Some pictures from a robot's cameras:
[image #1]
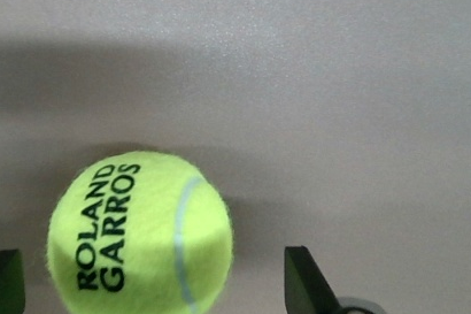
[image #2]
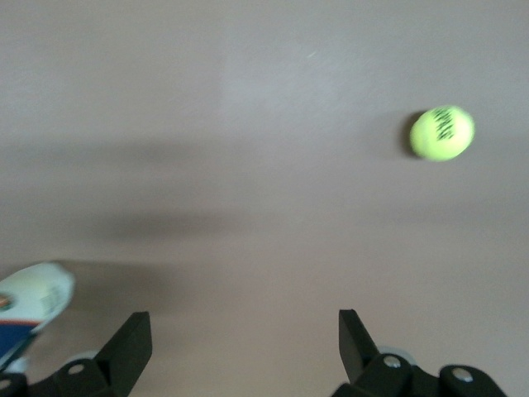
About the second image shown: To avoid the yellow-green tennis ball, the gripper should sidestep left.
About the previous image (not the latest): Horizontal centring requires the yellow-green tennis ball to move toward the right.
